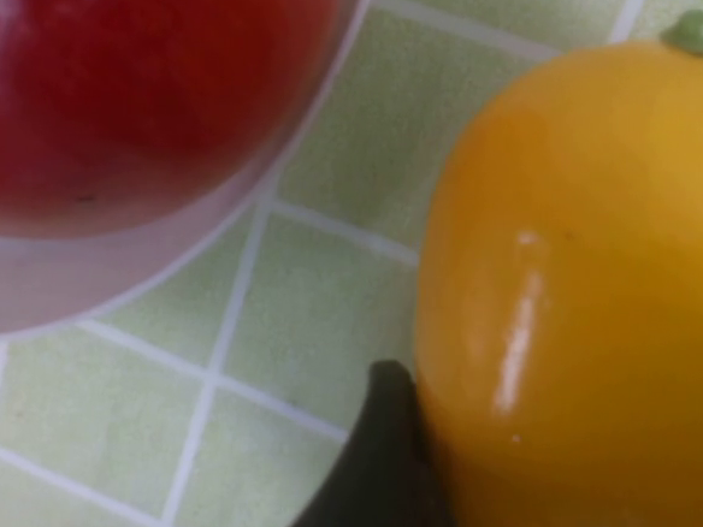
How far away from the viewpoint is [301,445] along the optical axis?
0.530 feet

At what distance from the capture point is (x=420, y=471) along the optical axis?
0.08 m

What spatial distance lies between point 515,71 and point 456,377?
7.2cm

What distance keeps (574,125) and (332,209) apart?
0.219 feet

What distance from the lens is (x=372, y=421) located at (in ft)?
0.31

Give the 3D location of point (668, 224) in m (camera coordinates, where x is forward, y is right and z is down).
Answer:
(0.083, 0.035, -0.004)

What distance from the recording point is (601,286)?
0.275 ft

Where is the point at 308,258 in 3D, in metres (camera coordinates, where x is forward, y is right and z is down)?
(0.153, -0.009, -0.001)

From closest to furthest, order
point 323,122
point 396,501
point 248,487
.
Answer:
point 396,501, point 323,122, point 248,487

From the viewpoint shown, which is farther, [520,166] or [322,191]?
[322,191]

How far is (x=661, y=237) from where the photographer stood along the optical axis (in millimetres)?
83

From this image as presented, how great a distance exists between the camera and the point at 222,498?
0.17 meters

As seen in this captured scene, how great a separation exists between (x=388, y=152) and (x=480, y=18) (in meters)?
0.03

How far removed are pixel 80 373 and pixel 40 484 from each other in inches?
1.29

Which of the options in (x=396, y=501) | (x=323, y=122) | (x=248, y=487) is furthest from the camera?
(x=248, y=487)

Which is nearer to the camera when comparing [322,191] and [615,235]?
[615,235]

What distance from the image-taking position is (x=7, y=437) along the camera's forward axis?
0.582 feet

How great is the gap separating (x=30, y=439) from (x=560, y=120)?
14.6 centimetres

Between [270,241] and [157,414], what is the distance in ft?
0.17

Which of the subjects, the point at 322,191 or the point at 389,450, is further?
the point at 322,191

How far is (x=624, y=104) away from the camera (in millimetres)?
91

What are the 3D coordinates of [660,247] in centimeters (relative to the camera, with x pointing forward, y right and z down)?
(8.2, 3.4, -0.2)

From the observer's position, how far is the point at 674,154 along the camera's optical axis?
8.6 centimetres
